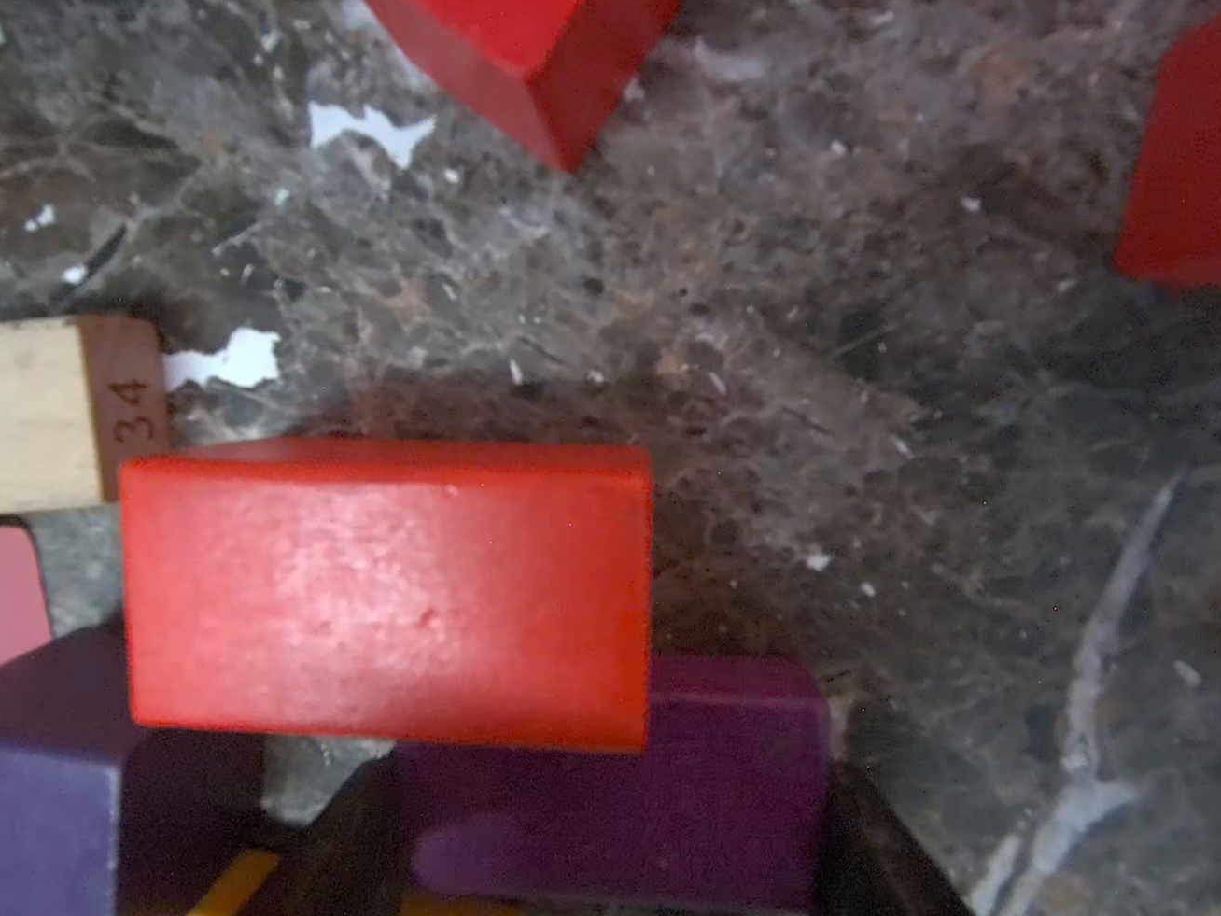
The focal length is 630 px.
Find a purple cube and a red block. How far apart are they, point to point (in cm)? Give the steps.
Purple cube: pixel (689, 825), depth ≈ 8.5 cm
Red block: pixel (365, 588), depth ≈ 6.9 cm
Difference across the image ≈ 5.1 cm
Depth difference = 8.5 - 6.9 = 1.6 cm
Total distance = √(difference across the image² + depth difference²) = √(5.1² + 1.6²) = 5.3 cm
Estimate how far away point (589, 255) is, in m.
0.09
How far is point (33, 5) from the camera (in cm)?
9.5
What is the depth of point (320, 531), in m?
0.07
